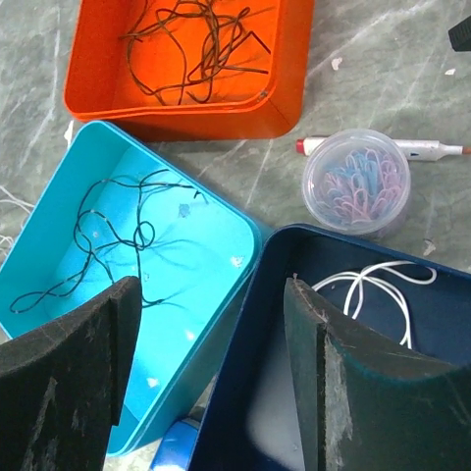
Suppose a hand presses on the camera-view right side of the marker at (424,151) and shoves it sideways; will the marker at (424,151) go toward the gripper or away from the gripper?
toward the gripper

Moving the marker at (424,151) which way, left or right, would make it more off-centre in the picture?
right

